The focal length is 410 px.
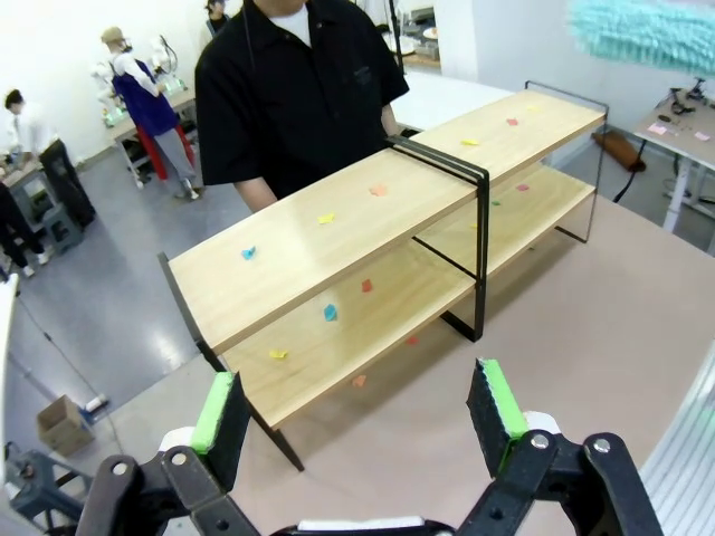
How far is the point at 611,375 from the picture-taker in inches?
24.66

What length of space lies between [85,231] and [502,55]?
3613 mm

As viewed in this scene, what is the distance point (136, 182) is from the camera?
3493 mm

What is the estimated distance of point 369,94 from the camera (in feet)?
2.605

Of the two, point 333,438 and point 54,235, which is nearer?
point 333,438

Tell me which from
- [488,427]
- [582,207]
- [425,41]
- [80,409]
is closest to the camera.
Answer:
[488,427]

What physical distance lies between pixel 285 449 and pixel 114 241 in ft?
9.843

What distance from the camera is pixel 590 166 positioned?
6.740 ft

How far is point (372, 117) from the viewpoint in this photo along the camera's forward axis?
0.829 metres

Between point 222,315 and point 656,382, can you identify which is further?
point 656,382

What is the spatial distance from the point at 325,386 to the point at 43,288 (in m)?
3.251

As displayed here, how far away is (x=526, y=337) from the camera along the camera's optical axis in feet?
2.397

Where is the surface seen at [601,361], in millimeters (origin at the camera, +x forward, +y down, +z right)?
(655, 164, 459)

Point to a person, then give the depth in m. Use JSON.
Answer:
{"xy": [295, 101], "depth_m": 0.715}

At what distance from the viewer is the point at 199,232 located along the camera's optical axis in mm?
2693

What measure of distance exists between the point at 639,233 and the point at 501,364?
0.562 metres

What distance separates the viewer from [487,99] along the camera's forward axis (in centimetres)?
164.1

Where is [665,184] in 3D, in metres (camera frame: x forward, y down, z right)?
(2.283, -0.645, 2.228)
